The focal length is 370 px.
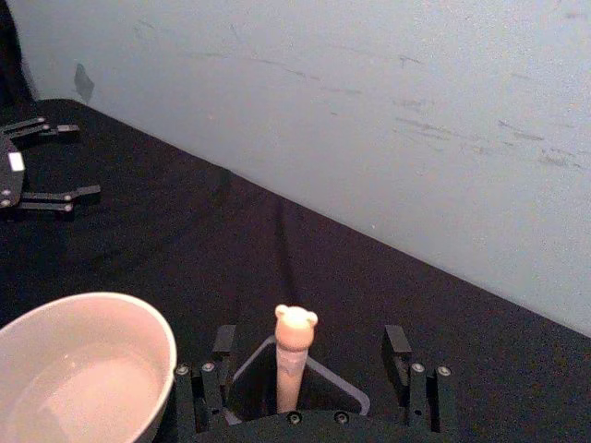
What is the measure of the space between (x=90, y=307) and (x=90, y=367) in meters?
0.05

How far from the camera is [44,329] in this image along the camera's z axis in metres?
0.27

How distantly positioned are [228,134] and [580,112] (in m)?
0.42

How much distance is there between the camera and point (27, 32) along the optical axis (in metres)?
0.73

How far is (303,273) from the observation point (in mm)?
416

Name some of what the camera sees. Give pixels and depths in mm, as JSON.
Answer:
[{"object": "spoon", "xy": [296, 355], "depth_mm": 173}]

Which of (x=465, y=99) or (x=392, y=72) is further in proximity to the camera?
(x=392, y=72)

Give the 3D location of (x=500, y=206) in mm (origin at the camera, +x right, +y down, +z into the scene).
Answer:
(215, -16, 376)

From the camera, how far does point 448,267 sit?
0.44m

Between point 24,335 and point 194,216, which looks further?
point 194,216

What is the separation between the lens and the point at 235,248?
1.440 feet

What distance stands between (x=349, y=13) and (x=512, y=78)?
170 mm

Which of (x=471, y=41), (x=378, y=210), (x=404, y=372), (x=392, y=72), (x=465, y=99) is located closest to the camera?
(x=404, y=372)

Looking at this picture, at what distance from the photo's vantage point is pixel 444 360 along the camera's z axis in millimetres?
345

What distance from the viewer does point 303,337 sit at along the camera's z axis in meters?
0.17

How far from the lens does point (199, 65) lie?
51.8 centimetres

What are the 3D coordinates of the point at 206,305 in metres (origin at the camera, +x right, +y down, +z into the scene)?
(-0.088, 0.085, 0.370)

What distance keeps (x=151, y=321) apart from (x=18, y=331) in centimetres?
9.2
